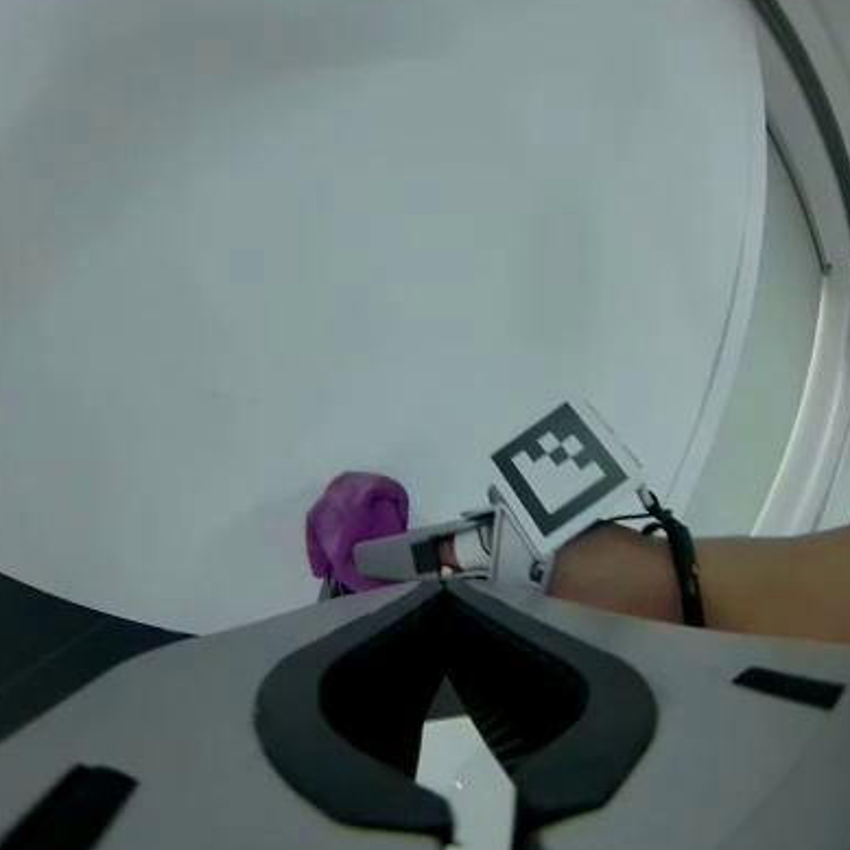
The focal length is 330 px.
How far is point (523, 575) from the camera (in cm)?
16.8
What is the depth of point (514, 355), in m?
0.33
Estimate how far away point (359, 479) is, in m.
0.24
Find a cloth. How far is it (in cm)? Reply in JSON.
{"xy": [359, 508], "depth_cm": 22.2}
